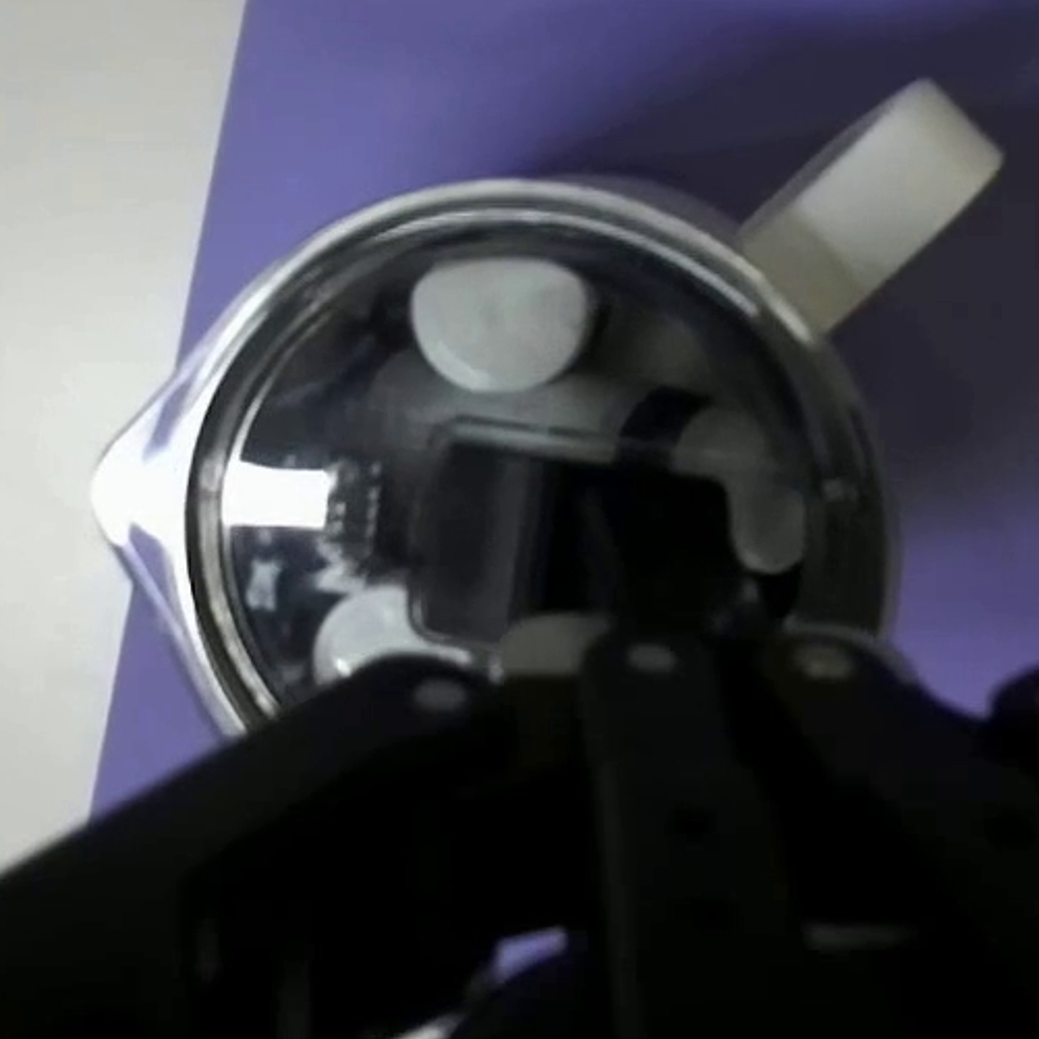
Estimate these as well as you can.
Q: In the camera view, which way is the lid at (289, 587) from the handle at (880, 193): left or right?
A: Left
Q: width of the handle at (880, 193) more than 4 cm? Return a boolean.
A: False
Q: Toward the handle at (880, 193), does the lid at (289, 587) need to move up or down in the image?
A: Up
